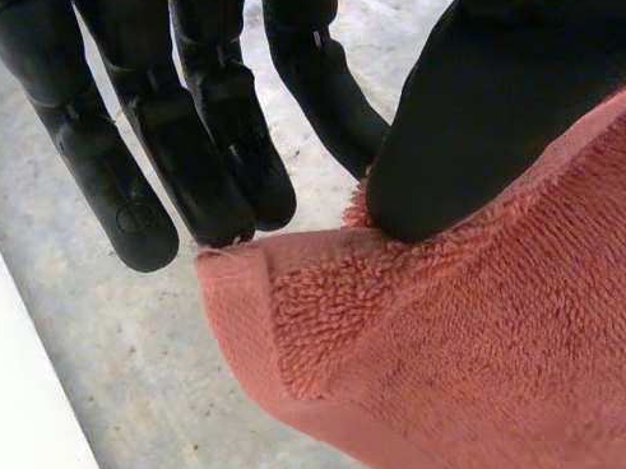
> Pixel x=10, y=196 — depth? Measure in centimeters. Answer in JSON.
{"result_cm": 75.3}
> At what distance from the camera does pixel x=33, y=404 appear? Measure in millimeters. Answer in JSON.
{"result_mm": 551}
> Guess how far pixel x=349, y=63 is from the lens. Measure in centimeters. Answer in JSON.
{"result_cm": 73.5}
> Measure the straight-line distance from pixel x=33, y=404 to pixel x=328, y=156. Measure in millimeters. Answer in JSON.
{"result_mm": 475}
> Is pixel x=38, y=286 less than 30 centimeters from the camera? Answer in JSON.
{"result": false}
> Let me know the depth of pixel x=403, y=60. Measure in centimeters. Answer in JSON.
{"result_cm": 71.5}
